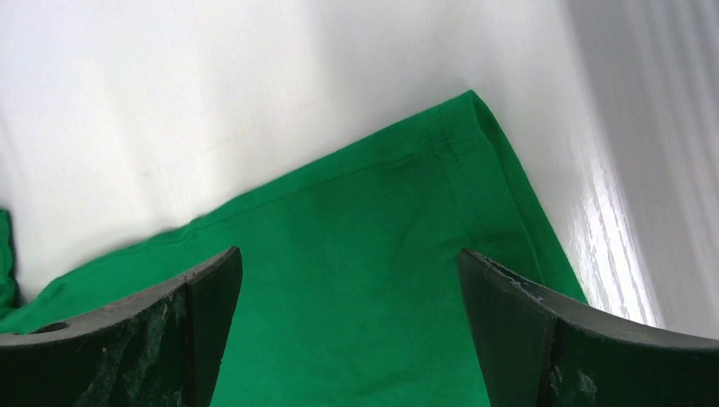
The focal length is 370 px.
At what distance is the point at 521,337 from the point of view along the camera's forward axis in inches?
3.72

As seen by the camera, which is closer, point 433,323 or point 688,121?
point 688,121

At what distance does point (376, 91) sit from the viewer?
0.156m

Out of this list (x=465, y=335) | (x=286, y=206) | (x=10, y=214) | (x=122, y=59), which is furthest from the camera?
(x=10, y=214)

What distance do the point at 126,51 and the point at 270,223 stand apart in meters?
0.134

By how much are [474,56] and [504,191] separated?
0.053 metres

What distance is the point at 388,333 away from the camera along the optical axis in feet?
0.549

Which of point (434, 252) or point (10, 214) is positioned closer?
point (434, 252)

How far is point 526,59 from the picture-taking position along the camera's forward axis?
0.134 meters

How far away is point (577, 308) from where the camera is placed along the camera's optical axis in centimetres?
8.8

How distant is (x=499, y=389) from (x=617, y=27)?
0.408 ft

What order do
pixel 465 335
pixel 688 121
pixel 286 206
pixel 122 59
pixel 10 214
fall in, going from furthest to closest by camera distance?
pixel 10 214 > pixel 122 59 > pixel 286 206 > pixel 465 335 > pixel 688 121

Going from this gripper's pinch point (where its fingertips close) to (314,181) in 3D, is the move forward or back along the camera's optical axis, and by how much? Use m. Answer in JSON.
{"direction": "forward", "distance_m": 0.022}

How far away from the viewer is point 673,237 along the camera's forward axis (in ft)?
0.408

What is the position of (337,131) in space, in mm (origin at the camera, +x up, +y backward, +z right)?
(34, -165, -10)

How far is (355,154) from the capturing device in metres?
0.162

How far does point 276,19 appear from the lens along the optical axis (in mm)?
169

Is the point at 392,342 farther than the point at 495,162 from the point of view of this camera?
Yes

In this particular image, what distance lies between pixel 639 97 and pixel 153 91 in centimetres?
22.7

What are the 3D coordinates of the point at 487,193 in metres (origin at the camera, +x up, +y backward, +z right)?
(0.005, -0.143, 0.050)

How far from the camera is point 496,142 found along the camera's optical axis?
14.0 cm

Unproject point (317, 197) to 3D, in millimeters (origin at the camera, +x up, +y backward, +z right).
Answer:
(4, -171, -20)

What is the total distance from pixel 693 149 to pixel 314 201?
5.59 inches

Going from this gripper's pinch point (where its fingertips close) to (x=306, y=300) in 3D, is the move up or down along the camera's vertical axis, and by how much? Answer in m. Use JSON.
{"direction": "down", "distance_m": 0.026}

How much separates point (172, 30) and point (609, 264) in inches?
9.06

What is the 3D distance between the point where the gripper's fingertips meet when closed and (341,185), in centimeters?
3.4

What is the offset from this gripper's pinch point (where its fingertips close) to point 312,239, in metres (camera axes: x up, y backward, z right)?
(0.004, -0.027, -0.019)
